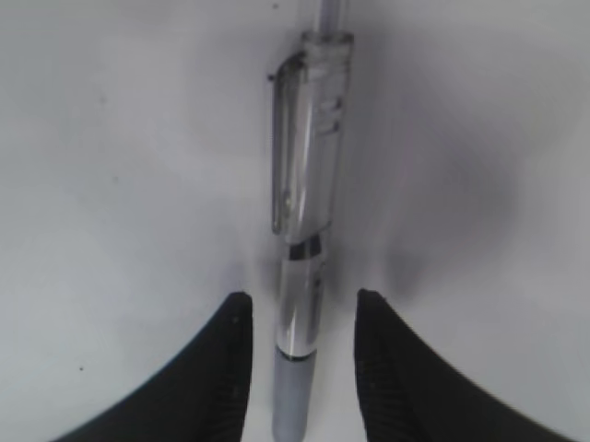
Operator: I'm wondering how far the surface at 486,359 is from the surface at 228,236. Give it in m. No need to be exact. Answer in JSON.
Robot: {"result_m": 0.09}
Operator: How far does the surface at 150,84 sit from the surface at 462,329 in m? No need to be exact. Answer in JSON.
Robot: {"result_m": 0.10}
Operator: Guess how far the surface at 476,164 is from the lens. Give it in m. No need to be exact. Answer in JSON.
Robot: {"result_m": 0.11}
